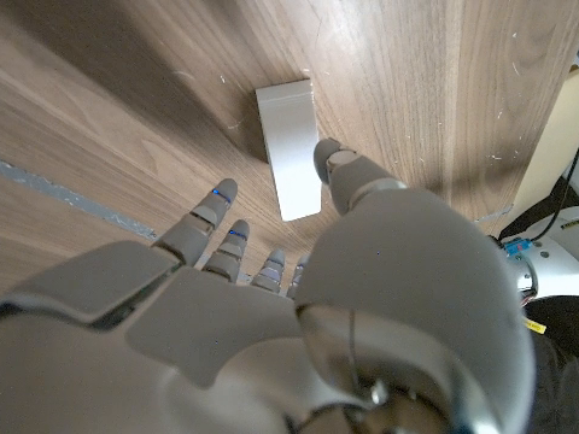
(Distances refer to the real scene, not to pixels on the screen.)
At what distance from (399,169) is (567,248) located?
20.0cm

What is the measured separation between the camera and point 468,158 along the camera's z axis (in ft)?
1.206

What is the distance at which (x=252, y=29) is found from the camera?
7.32 inches

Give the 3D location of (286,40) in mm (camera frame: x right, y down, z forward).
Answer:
(-3, -116, 197)

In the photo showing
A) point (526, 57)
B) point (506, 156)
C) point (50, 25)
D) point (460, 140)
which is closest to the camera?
point (50, 25)

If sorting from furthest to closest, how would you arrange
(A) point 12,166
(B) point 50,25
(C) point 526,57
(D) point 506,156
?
(D) point 506,156 > (C) point 526,57 > (A) point 12,166 > (B) point 50,25

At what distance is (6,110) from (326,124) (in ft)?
0.809

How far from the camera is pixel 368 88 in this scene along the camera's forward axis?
244 millimetres

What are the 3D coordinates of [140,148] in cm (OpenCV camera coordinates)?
(-13.1, -5.5, 23.4)

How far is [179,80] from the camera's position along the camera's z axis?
199 millimetres

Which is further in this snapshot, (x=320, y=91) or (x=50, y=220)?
(x=50, y=220)

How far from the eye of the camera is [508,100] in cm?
29.9

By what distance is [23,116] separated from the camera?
0.624ft

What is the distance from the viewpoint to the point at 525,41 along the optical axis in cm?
24.7

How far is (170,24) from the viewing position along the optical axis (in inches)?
6.77

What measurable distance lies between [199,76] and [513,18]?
0.251m

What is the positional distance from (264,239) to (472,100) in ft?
0.955

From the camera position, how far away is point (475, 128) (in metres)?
0.321

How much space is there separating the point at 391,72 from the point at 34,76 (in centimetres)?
26.3

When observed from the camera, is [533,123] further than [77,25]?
Yes

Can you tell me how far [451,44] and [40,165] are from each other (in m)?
0.356

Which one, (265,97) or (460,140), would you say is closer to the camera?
(265,97)

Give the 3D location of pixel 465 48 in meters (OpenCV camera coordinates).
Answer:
(0.147, -0.131, 0.237)
